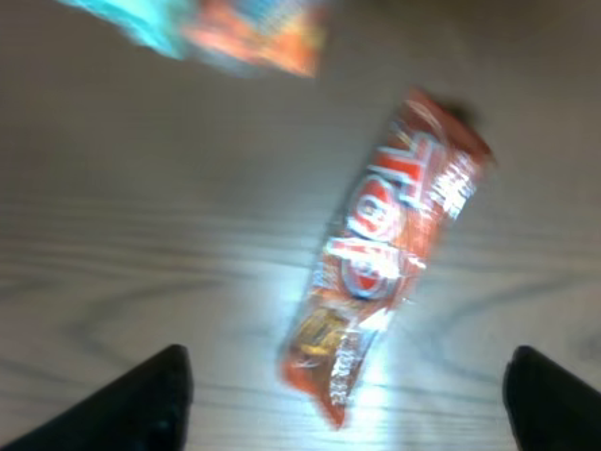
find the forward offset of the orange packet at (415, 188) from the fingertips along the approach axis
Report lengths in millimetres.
123 mm along the approach axis.
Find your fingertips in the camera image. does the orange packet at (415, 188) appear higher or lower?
The orange packet at (415, 188) is higher in the camera image.
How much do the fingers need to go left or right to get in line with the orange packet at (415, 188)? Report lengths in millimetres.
Close to 32 mm to the right.
